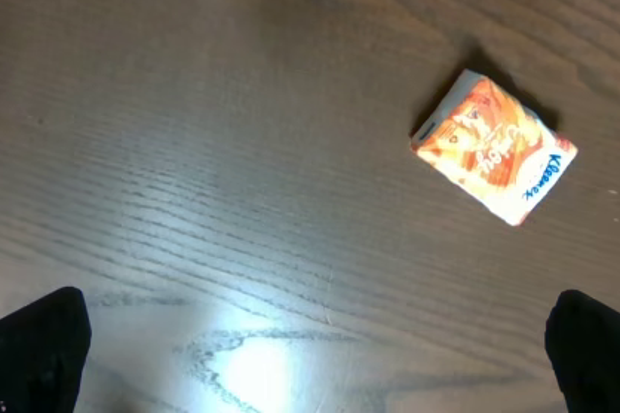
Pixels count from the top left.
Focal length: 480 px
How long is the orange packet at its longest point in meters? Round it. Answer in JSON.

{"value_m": 0.07}

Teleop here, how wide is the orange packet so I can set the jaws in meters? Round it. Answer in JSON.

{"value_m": 0.05}

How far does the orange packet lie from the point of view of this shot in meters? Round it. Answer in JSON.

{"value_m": 0.25}

